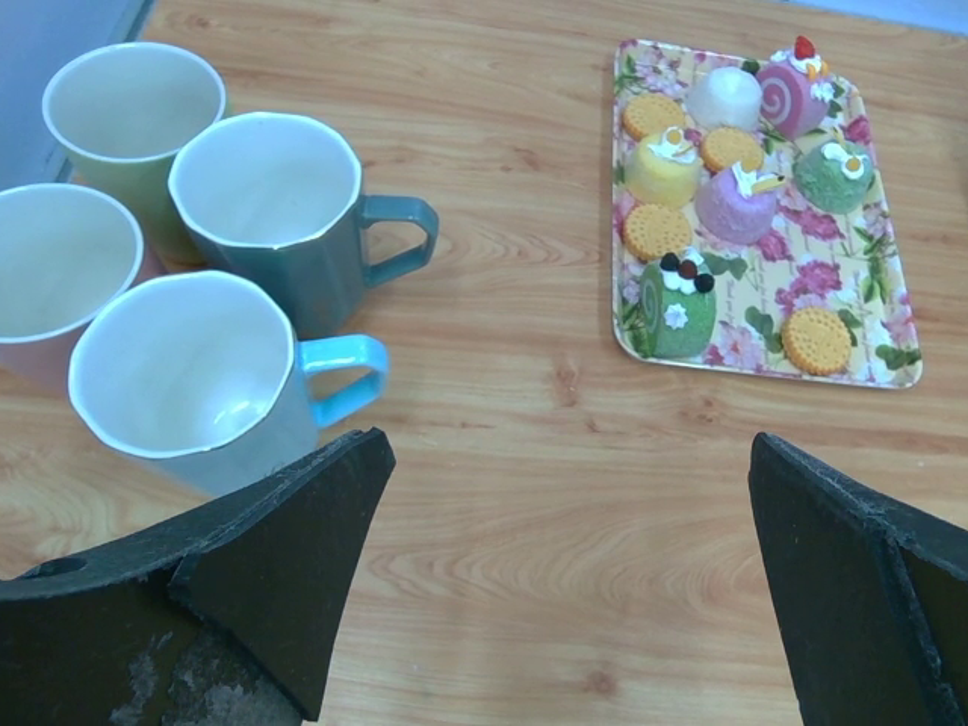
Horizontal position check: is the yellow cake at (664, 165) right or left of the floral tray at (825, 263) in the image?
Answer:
left
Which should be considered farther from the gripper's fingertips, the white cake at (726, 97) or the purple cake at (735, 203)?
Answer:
white cake
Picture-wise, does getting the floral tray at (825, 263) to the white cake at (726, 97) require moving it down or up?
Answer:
up
